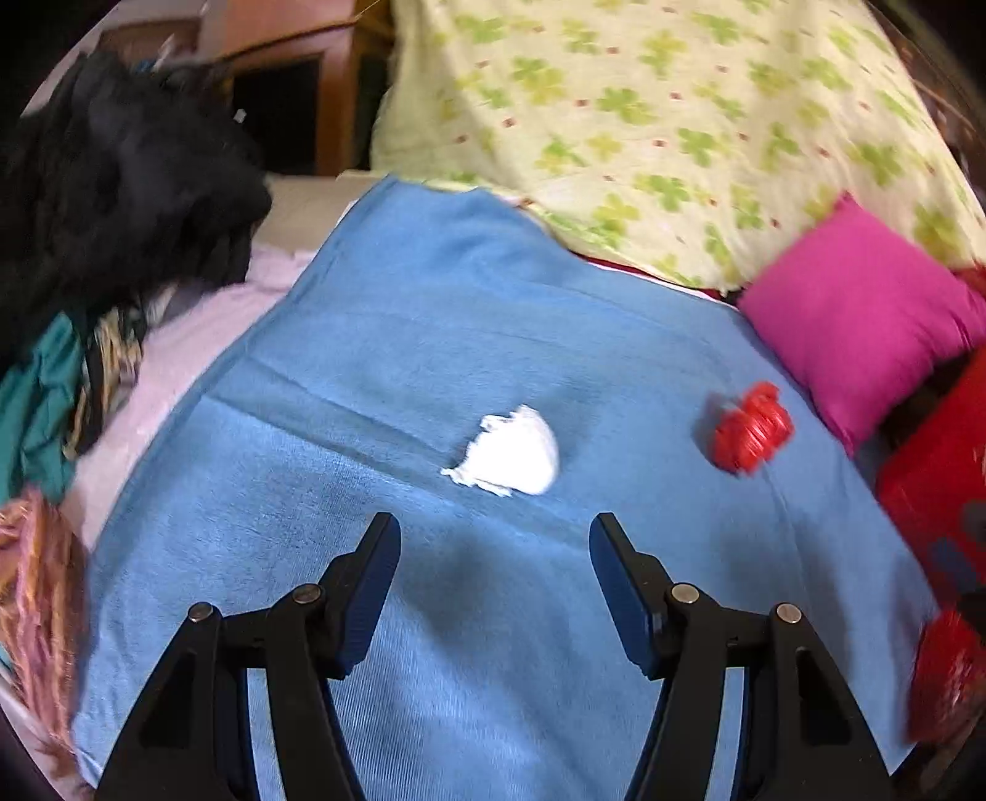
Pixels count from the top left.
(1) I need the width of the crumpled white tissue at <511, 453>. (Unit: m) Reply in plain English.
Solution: Measured across, the crumpled white tissue at <511, 453> comes to 0.056 m.
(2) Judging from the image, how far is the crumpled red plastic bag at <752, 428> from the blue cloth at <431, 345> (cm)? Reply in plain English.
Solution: Measured point to point, the crumpled red plastic bag at <752, 428> and the blue cloth at <431, 345> are 28.7 cm apart.
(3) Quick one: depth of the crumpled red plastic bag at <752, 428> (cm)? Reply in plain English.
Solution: In camera coordinates, the crumpled red plastic bag at <752, 428> has a depth of 25.3 cm.
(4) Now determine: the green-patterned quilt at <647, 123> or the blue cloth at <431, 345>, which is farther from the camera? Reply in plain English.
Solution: Given the green-patterned quilt at <647, 123> and the blue cloth at <431, 345>, the farther one from the lens is the green-patterned quilt.
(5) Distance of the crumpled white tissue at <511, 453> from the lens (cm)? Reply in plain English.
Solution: Seen from the camera, the crumpled white tissue at <511, 453> lies at a depth of 22.2 cm.
